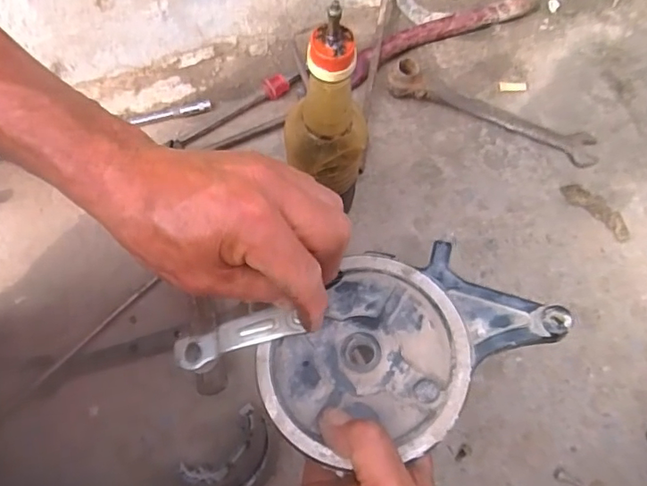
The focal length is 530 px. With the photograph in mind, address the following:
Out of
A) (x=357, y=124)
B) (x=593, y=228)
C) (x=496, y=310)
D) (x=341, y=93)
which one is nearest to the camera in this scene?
(x=496, y=310)

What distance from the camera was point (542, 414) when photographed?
22.31 inches

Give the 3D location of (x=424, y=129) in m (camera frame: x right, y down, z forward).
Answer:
(0.128, -0.143, 0.669)

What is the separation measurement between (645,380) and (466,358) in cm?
40.2

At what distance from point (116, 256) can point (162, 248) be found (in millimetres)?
372

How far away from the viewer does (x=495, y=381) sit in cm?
57.1

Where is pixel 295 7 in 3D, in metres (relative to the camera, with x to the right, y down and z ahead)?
(-0.037, -0.315, 0.707)

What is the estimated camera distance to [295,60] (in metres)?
0.69

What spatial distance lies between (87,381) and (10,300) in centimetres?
13.4

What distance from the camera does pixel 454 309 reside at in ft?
1.04

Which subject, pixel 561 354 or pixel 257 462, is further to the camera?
pixel 561 354

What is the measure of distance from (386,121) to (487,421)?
372 mm

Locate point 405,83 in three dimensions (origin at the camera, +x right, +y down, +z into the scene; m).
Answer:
(0.100, -0.194, 0.643)

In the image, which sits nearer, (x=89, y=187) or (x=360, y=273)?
(x=89, y=187)

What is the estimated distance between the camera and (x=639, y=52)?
0.71 m

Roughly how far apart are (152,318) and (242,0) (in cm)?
41.9

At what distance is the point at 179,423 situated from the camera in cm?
55.0

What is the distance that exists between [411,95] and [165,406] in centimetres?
46.9

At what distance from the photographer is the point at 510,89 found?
69.2cm

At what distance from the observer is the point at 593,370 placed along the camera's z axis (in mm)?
580

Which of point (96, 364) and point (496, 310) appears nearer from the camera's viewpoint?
point (496, 310)

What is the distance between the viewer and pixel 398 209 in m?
0.65

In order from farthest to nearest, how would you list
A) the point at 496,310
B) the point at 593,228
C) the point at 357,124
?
the point at 593,228, the point at 357,124, the point at 496,310
